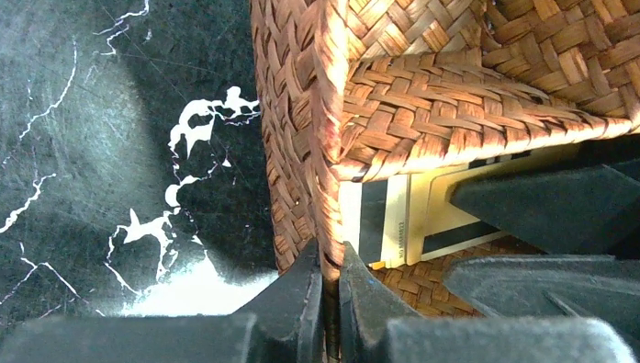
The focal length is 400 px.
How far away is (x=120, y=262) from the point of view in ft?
0.564

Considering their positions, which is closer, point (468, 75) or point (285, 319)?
point (285, 319)

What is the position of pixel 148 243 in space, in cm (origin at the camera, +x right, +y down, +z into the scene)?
(-7.6, 2.7, 17.7)

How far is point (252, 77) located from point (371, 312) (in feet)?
0.478

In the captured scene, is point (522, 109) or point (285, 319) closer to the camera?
point (285, 319)

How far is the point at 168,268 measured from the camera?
18.2 centimetres

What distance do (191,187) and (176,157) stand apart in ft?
0.050

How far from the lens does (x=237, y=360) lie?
0.107 feet

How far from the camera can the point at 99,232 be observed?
0.167 meters

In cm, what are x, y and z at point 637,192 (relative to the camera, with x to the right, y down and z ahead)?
(13.6, 0.5, 16.2)

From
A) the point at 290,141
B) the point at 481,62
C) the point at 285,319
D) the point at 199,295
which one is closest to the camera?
the point at 285,319

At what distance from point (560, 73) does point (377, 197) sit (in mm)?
86

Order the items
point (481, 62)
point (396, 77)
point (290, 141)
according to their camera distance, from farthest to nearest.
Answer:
point (481, 62), point (396, 77), point (290, 141)

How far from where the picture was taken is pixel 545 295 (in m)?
0.135

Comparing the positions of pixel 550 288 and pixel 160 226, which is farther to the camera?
pixel 160 226

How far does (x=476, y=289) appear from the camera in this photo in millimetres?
145

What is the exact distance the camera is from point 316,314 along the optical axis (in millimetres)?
82

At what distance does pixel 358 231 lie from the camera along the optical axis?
0.186 metres

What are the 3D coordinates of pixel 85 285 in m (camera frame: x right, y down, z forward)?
(-0.097, 0.043, 0.166)

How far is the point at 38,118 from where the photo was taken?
6.09 inches

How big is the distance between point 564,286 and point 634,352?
33mm

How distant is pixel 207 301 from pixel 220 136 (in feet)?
0.262

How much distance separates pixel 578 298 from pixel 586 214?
61 millimetres
